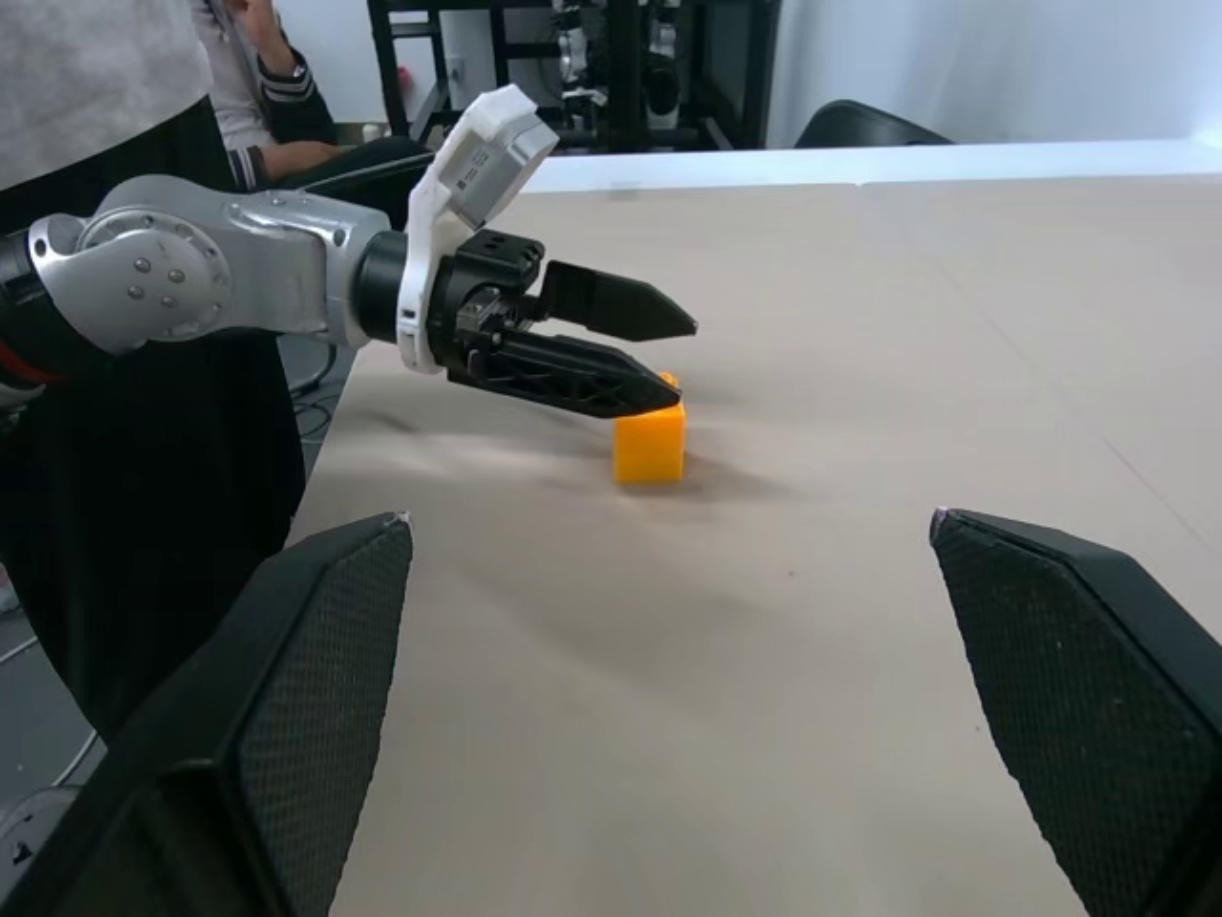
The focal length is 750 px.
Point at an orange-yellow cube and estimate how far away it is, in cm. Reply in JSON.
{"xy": [646, 438], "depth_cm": 32.0}
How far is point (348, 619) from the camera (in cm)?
7.9
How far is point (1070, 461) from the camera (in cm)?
34.5
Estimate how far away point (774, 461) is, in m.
0.345
